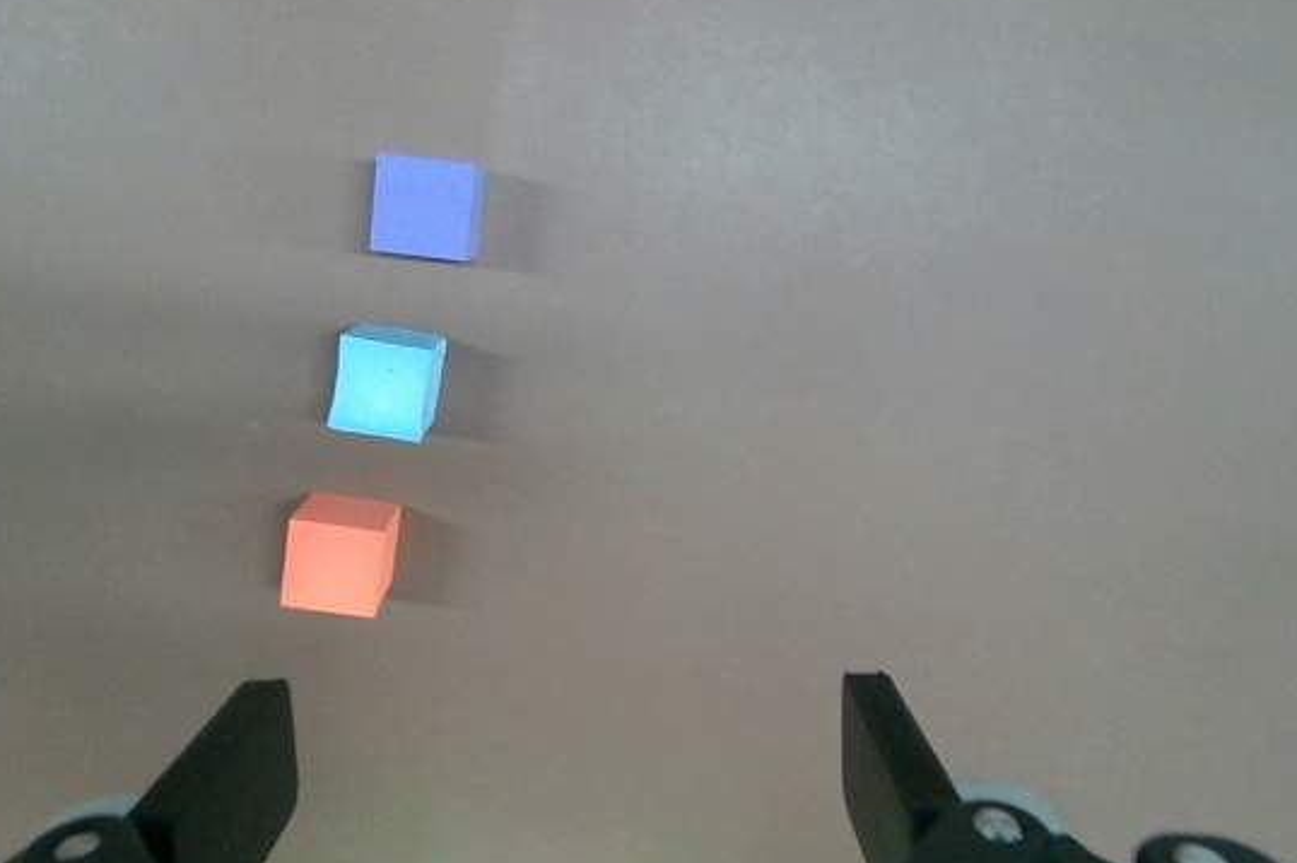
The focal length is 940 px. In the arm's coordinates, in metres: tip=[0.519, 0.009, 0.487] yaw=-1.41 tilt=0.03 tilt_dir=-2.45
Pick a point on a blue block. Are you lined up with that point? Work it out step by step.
Blue block: at (391, 367)
Going straight down, the gripper lands at: (596, 339)
Gap right in the image ≈ -0.127 m
Gap up in the image ≈ -0.008 m
Image right, in the arm's axes = (cos(yaw), sin(yaw)) = (cos(-1.41), sin(-1.41)) = (0.160, -0.987)
Image up, in the arm's axes = (-sin(yaw), cos(yaw)) = (0.987, 0.160)
Move = gap right · image right + gap up · image up = -0.127 · (0.160, -0.987) + (-0.008) · (0.987, 0.160) = (-0.028, 0.124) m
Target = tip + move = (0.519, 0.009) + (-0.028, 0.124) = (0.491, 0.133) m
Length of the move = √((-0.028)² + 0.124²) = 0.127 m
Lined up (within 0.02 m)? 0.127 ≥ 0.02, so no
